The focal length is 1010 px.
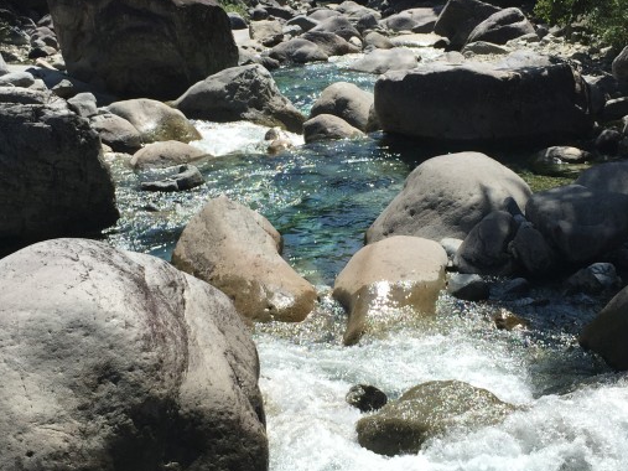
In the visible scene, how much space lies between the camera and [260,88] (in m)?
14.9

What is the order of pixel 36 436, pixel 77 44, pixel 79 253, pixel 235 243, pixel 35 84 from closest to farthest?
pixel 36 436 → pixel 79 253 → pixel 235 243 → pixel 35 84 → pixel 77 44

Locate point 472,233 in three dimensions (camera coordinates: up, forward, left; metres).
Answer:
(0.02, 9.04, -1.42)

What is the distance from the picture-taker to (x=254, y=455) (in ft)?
16.8

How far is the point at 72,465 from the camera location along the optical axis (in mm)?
4561

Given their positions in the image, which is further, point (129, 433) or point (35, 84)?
point (35, 84)

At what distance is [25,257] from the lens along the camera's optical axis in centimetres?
545

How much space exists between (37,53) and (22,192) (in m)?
10.1

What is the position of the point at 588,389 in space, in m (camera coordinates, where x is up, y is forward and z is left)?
(-1.00, 6.58, -1.79)

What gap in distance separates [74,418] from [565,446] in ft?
9.29

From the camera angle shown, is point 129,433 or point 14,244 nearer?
point 129,433

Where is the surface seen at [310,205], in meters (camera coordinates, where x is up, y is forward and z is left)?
(0.34, 11.09, 0.04)

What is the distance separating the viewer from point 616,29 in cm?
1548

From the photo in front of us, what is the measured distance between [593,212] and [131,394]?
5.39 metres

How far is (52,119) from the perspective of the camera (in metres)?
9.39

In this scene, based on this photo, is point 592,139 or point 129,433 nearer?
point 129,433

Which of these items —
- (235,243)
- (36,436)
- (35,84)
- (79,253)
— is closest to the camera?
(36,436)

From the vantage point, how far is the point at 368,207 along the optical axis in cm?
1097

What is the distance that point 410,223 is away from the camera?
961 cm

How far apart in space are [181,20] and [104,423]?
40.0 feet

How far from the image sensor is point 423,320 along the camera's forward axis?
7.88m

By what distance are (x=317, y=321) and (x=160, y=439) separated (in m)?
3.32

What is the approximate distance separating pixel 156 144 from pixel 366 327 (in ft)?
19.6
